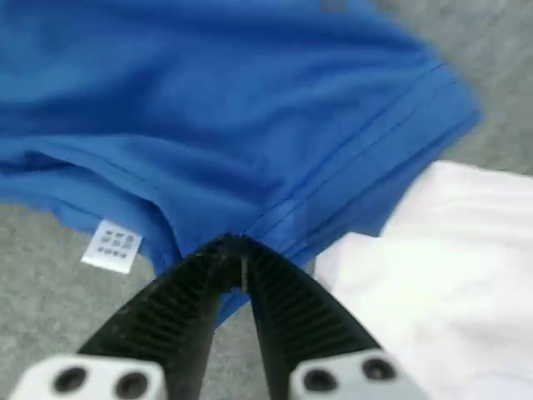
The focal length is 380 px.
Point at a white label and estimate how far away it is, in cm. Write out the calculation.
Position in the image: (112, 250)
Endpoints: (91, 240), (134, 256)
Apparent size = sqrt((134 - 91)^2 + (256 - 240)^2) = 46 px
True size: about 2.2 cm
Distance from the camera = focal length * true size / apparent size = 380 * 2.2 / 46 = 18.2 cm
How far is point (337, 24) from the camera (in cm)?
14.9
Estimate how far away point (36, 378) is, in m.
0.071
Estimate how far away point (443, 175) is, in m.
0.172
